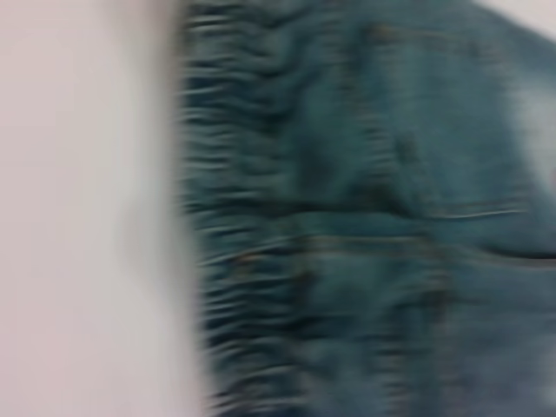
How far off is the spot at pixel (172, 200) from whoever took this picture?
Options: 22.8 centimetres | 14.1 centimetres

22.8 centimetres

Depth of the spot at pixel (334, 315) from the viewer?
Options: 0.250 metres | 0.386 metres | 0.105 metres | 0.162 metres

0.250 metres

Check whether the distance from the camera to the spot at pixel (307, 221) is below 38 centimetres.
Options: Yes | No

Yes

